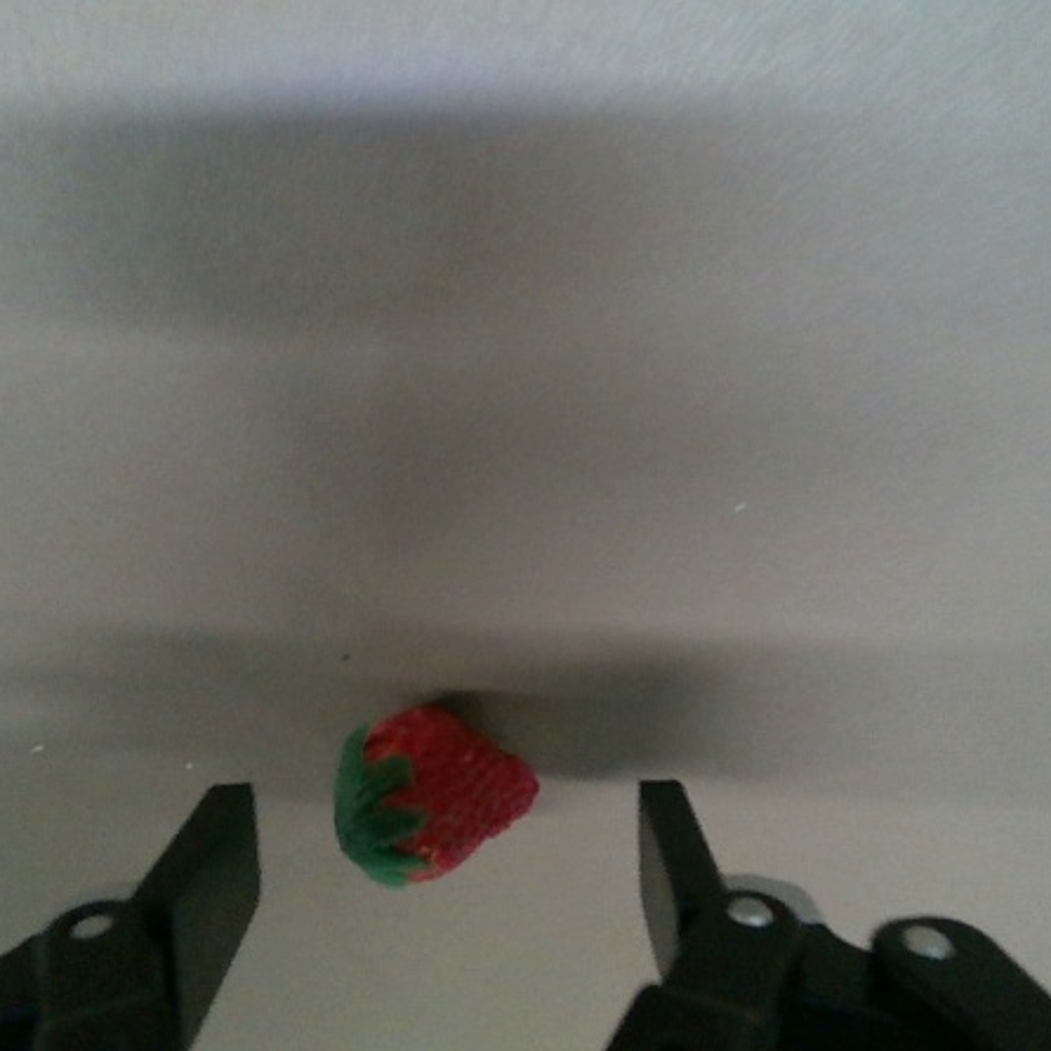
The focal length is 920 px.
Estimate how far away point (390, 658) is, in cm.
17.1
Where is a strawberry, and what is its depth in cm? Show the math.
Position in the image: (432, 795)
Edges: (343, 848), (488, 735)
Size in pixels = √((488 − 343)² + (848 − 735)²) = 184 px
Real size ≈ 3.2 cm
Distance = focal length × real size ÷ size in pixels = 920 × 3.2 ÷ 184 = 16.0 cm
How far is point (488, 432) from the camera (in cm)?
15.0
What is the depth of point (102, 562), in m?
0.167
